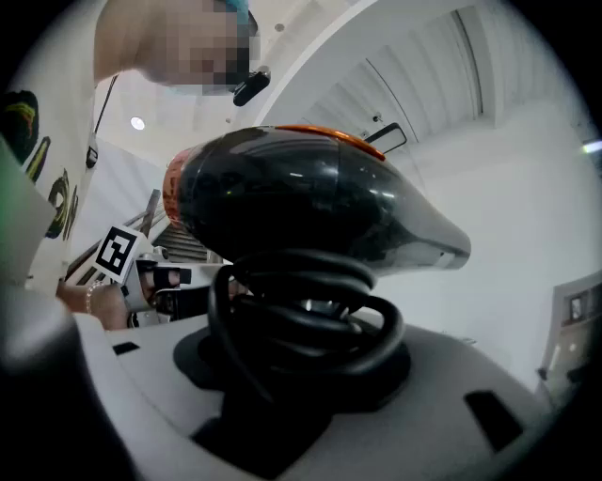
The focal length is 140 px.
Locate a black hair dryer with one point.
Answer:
(301, 201)

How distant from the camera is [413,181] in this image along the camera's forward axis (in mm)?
1131
